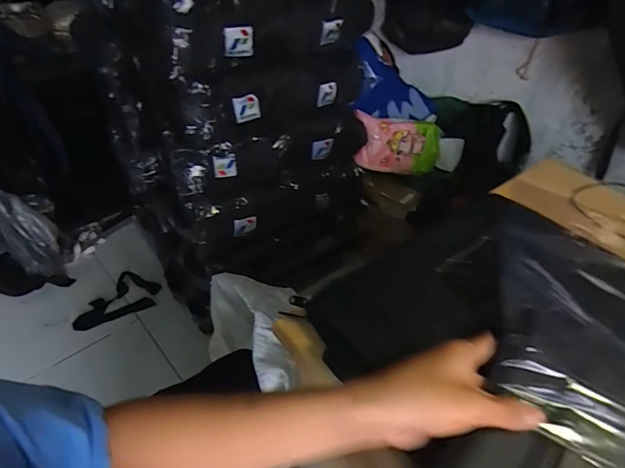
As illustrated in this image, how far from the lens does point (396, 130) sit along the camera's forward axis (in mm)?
1226

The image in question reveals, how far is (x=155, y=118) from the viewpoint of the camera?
3.596 feet

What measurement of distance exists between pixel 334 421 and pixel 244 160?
853mm

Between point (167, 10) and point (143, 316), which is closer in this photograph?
point (167, 10)

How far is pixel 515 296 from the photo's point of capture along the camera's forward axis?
415 millimetres

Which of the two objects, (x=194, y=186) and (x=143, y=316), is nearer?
(x=194, y=186)

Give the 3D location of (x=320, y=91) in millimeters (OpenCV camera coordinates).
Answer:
(21, -360, 1054)

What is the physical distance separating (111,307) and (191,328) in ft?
0.903

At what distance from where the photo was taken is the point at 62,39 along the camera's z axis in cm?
114.7

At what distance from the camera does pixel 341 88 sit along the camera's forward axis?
110.0 centimetres

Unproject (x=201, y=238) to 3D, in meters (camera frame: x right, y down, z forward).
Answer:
(-0.284, 0.013, 1.073)

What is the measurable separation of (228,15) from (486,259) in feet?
2.117

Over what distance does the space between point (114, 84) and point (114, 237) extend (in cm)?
68.1

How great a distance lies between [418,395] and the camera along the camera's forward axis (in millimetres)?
284

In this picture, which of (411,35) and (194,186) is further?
(411,35)

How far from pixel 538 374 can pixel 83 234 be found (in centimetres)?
158.5

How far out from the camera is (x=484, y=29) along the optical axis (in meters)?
1.136

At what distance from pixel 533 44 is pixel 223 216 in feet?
3.021

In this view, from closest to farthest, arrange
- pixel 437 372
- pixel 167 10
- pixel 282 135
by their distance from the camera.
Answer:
pixel 437 372 → pixel 167 10 → pixel 282 135

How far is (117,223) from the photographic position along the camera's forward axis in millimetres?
1563

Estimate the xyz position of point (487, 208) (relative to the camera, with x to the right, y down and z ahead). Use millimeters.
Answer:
(233, -33, 557)

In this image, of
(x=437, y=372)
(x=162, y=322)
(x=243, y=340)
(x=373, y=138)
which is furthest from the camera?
(x=162, y=322)

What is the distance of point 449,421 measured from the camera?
0.933 ft
